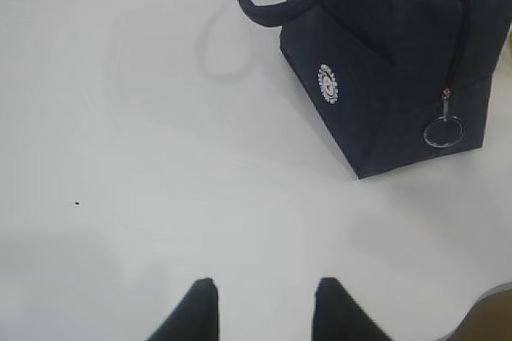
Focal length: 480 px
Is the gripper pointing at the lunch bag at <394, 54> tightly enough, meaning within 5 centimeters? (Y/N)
N
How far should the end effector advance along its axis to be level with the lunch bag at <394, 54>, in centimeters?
24.8 centimeters
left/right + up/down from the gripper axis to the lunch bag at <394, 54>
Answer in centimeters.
right 9.3 centimeters; up 3.7 centimeters
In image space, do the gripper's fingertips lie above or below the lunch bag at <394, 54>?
below
